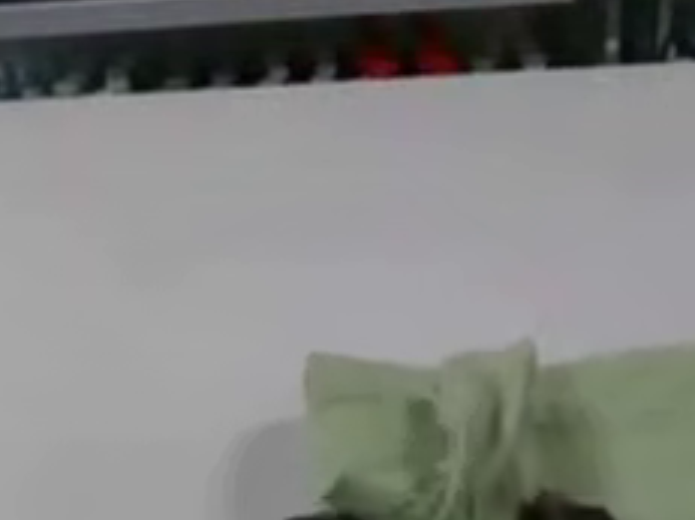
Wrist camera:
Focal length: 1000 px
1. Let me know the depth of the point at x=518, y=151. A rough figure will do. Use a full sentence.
From the lens, the point at x=518, y=151 is about 476mm away.
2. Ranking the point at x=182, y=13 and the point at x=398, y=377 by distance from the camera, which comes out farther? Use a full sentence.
Of the pair the point at x=182, y=13 and the point at x=398, y=377, the one farther out is the point at x=182, y=13.
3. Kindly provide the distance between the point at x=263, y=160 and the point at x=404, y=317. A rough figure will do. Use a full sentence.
The Euclidean distance from the point at x=263, y=160 to the point at x=404, y=317 measures 169mm.
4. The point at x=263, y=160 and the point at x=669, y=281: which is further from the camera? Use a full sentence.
Of the two, the point at x=263, y=160 and the point at x=669, y=281, the farther is the point at x=263, y=160.
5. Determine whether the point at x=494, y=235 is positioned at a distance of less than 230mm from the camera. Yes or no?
no
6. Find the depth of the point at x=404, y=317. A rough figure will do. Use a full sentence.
The photo places the point at x=404, y=317 at a depth of 345mm.
